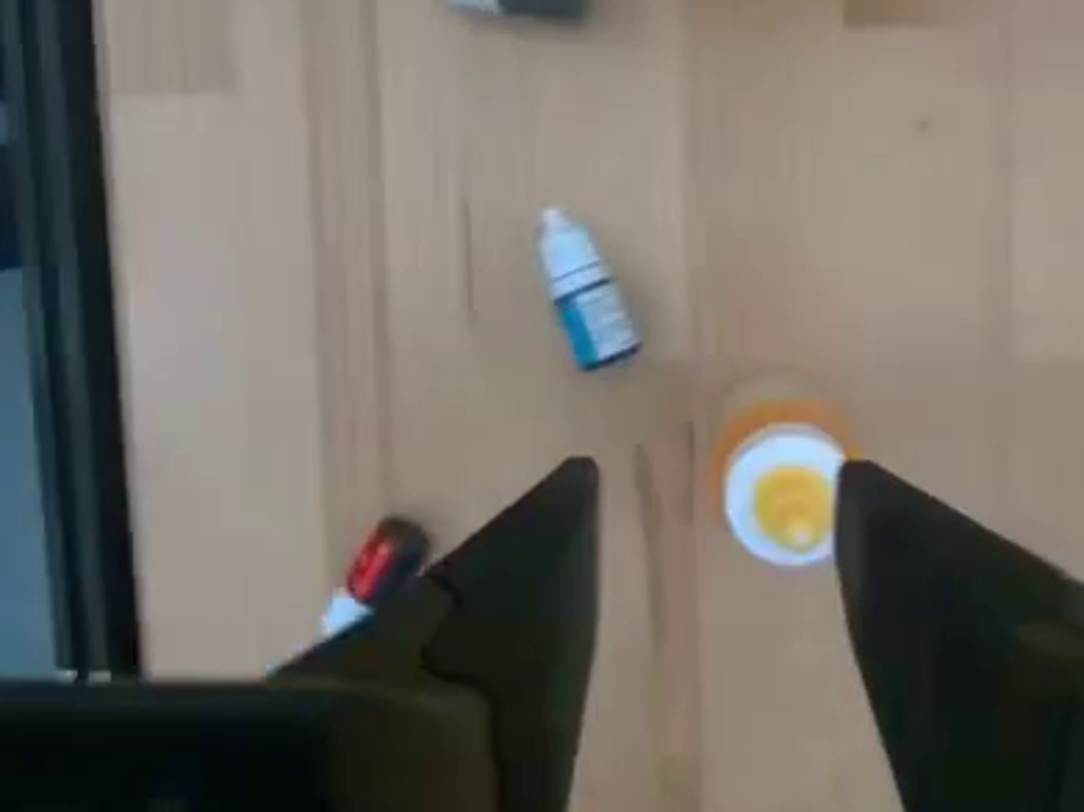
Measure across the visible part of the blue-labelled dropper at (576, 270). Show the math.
Real size ≈ 4.8 cm
Opposite edges: (551, 208), (611, 357)
Size in the image = sqrt((611 - 551)^2 + (357 - 208)^2) = 161 px
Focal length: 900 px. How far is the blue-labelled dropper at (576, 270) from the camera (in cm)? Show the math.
Distance = focal length * real size / size in the image = 900 * 4.8 / 161 = 26.8 cm
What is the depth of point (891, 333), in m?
0.267
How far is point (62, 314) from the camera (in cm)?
29.3
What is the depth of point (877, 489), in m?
0.095
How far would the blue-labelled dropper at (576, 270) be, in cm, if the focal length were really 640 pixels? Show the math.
Distance = focal length * real size / size in the image = 640 * 4.8 / 161 = 19.1 cm
